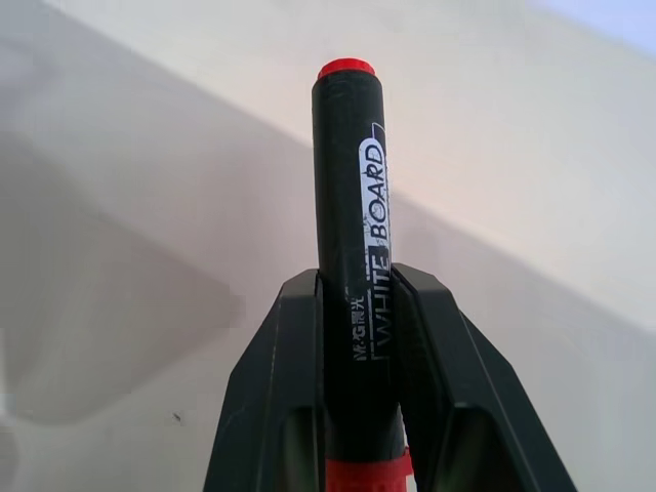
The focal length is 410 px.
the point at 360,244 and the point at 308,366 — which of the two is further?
the point at 360,244

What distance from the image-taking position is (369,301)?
0.08 meters

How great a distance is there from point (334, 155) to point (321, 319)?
37mm

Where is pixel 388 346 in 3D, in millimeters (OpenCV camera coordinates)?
(13, 21, 82)

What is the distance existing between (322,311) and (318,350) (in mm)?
13

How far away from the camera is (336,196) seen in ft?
0.29

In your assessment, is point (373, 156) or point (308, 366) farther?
point (373, 156)

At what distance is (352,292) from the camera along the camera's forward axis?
8.4cm

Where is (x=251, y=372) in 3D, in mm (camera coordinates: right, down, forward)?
(-11, 20, 63)

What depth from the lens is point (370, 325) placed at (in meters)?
0.08

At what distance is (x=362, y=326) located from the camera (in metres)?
0.08

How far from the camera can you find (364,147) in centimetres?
8.9

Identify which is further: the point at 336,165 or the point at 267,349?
the point at 336,165

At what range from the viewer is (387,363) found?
8.1cm

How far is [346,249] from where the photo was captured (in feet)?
0.28

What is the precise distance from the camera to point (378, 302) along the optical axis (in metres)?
0.08

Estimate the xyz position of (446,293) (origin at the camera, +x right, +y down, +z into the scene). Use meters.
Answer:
(0.023, 0.009, 0.074)

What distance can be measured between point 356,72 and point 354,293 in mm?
50

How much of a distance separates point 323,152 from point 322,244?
21 mm
